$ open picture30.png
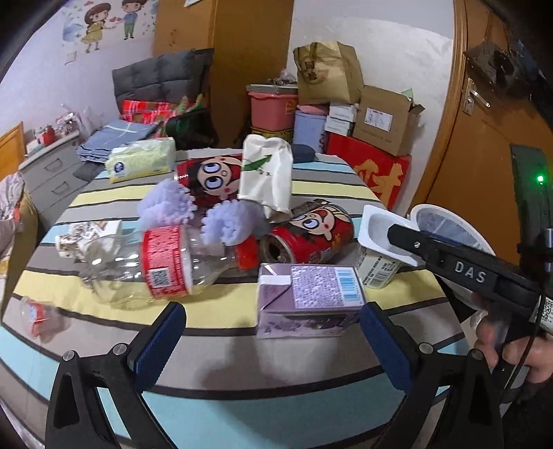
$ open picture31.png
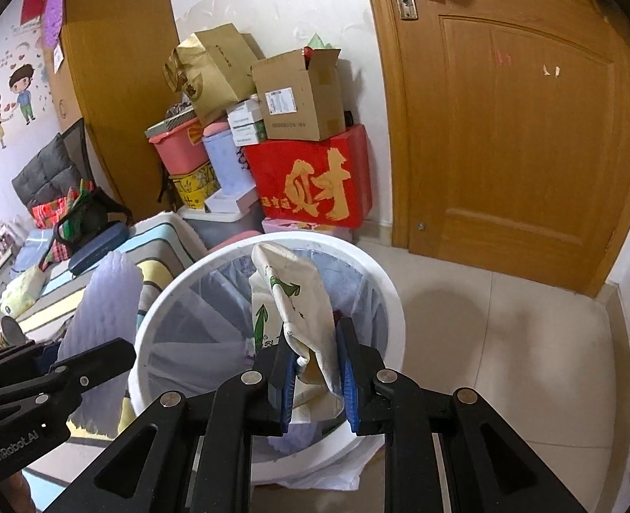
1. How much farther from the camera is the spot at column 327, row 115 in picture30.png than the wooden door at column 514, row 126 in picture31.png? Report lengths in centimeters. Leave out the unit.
35.9
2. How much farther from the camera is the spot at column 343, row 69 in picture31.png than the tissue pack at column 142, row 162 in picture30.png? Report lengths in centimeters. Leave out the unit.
36.5
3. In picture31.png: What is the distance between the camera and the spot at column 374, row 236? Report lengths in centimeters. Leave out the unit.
103.7
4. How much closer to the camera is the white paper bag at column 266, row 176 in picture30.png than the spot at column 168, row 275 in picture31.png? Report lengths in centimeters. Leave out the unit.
14.1
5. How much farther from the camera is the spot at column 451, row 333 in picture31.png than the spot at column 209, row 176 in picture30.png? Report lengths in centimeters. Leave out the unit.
50.5
